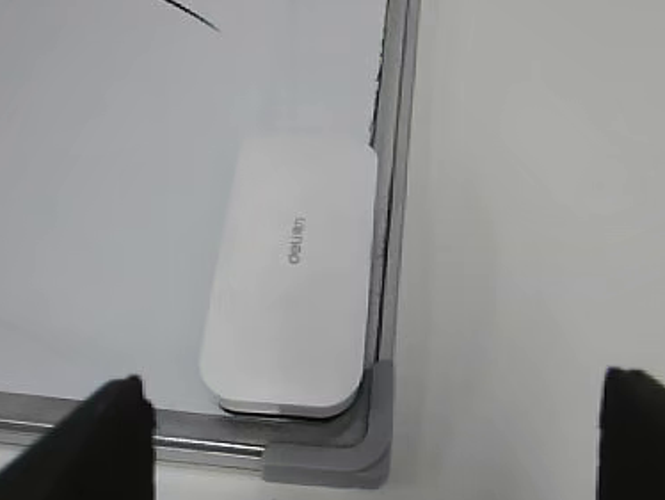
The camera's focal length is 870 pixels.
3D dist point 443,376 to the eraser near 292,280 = 8 cm
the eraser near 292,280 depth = 34 cm
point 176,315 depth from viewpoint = 36 cm
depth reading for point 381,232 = 38 cm
